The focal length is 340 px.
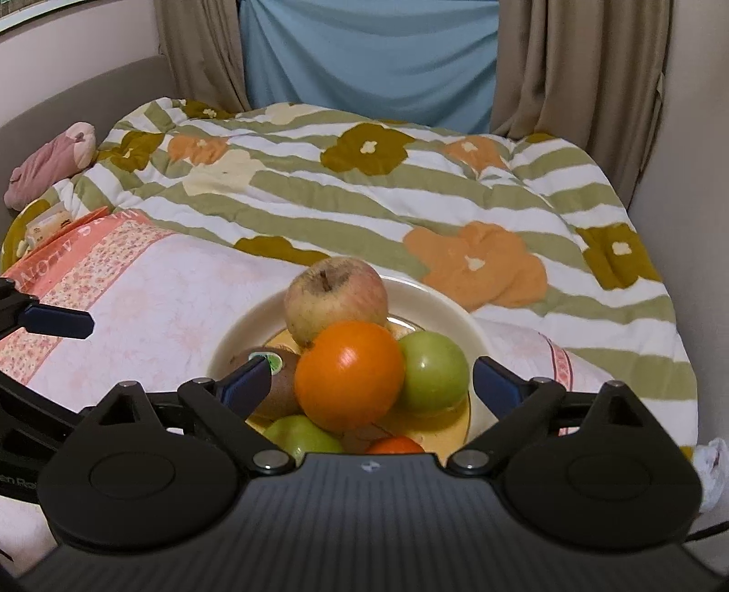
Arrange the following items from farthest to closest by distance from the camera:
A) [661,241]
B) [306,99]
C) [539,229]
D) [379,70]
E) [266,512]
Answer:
[306,99], [379,70], [661,241], [539,229], [266,512]

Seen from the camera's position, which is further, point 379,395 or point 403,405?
point 403,405

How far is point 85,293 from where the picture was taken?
293mm

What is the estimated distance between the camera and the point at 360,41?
114.9cm

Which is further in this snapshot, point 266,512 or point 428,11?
point 428,11

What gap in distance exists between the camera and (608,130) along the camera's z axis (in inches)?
35.78

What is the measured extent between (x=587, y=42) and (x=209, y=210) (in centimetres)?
121.6

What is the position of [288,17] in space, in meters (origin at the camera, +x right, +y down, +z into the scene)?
(-0.357, -1.158, 1.129)

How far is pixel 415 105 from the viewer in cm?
127.2

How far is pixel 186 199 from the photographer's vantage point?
792mm

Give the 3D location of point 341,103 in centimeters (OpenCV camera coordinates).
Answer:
(-12.5, -78.6, 135.2)

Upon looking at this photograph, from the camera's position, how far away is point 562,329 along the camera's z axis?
0.484m

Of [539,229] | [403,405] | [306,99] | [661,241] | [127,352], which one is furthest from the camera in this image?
[306,99]

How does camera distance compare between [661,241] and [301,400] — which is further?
[661,241]

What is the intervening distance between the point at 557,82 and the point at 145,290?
44.50 inches

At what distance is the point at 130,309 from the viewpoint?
0.281 metres

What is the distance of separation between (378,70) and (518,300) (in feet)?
3.779

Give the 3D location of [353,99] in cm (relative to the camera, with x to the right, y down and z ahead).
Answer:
(-7.0, -78.8, 132.7)

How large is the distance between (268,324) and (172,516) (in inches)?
8.72

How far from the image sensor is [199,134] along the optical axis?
1027 millimetres

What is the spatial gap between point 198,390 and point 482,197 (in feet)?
2.376

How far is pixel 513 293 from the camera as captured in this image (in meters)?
0.547

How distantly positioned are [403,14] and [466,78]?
1.206 feet
